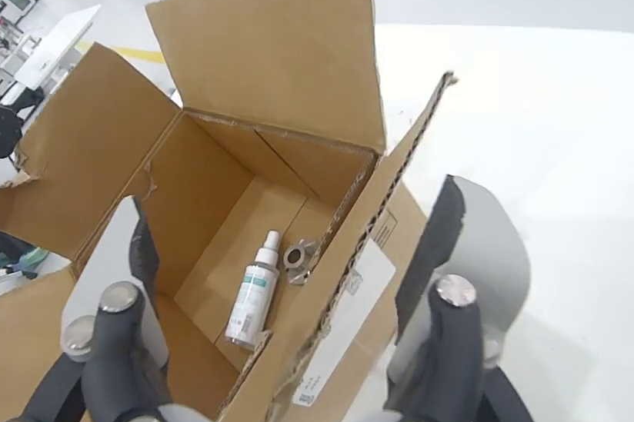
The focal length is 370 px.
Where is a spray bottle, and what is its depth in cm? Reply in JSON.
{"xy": [252, 293], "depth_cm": 41.4}
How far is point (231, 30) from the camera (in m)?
0.313
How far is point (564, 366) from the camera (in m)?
0.260
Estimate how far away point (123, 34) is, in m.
3.756
